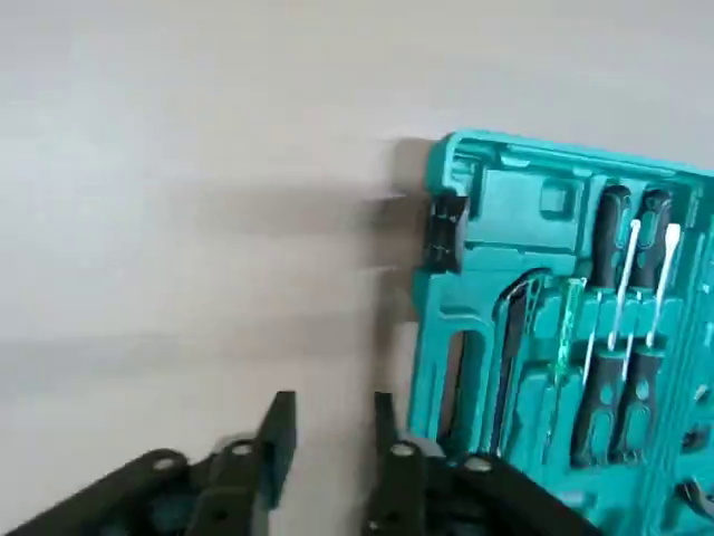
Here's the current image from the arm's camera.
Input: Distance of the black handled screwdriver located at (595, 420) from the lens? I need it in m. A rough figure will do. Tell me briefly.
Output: About 0.35m.
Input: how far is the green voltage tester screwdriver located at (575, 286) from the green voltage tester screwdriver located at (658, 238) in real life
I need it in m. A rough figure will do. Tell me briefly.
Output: Roughly 0.09m in a straight line.
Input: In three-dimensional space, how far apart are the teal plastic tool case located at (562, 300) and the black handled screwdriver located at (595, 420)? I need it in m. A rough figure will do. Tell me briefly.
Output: Around 0.11m, point to point.
